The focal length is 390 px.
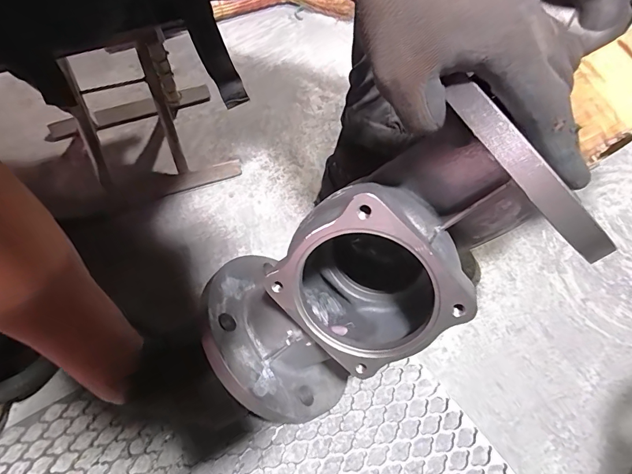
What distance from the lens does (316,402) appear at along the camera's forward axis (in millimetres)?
368

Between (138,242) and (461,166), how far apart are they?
46.6cm

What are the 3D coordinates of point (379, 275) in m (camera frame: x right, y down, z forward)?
(0.073, 0.044, 0.440)

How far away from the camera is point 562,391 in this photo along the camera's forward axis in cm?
43.6

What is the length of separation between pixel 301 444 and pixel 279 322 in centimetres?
15.9

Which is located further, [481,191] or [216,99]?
[216,99]

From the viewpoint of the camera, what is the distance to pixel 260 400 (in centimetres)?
32.8

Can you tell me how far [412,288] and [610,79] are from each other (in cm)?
21.3

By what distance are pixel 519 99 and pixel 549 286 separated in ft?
1.33

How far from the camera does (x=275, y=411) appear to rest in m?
0.33

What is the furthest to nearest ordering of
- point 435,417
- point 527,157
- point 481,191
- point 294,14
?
point 294,14
point 435,417
point 481,191
point 527,157

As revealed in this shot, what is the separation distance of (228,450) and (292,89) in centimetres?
66.3

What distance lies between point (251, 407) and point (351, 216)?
0.19 metres

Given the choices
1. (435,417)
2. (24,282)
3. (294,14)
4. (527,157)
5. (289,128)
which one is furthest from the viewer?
(294,14)

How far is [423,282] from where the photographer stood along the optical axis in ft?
1.14

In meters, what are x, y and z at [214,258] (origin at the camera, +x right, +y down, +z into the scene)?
(-0.145, 0.031, 0.558)

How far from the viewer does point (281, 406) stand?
0.34 meters

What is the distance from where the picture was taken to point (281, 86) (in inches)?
31.86

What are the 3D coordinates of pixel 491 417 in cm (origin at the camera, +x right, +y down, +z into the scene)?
(19.4, 19.9, 42.1)

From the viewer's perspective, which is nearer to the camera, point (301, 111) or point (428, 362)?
point (428, 362)

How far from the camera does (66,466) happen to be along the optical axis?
1.321 ft

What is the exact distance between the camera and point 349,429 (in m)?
0.42

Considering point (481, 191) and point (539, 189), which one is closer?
point (539, 189)
